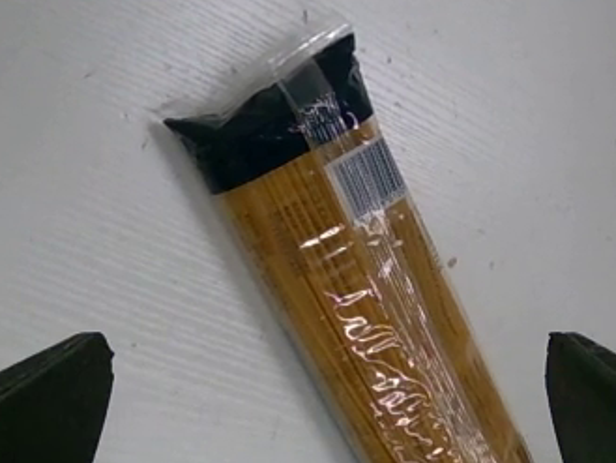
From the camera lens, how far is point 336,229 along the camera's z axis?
277mm

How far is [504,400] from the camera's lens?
352 millimetres

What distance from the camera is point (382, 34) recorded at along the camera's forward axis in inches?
12.71

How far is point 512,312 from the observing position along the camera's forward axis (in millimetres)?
361

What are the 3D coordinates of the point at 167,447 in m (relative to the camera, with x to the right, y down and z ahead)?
(-0.055, 0.085, 0.288)

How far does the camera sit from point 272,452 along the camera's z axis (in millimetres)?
308

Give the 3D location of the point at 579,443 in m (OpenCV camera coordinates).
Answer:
(0.048, 0.037, 0.124)

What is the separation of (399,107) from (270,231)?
0.306ft

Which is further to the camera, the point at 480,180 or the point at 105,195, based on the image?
the point at 480,180

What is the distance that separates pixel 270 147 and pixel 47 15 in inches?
3.53

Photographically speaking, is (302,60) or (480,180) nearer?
(302,60)

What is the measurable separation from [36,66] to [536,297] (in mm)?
252

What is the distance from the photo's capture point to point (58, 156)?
268 millimetres

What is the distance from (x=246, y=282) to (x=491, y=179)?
13.3 centimetres

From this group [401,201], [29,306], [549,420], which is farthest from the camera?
[549,420]

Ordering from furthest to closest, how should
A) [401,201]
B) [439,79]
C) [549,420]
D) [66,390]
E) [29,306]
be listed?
[549,420] > [439,79] > [401,201] > [29,306] > [66,390]

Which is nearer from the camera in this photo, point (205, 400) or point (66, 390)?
point (66, 390)

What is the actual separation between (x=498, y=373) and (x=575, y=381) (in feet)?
0.80

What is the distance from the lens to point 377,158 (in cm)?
28.1

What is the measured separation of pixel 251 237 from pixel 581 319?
0.20 m

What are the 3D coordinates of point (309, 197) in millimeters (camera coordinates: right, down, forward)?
(1, -12, 273)

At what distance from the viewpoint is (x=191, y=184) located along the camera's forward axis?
0.29 m

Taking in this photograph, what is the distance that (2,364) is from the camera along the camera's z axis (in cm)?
26.2
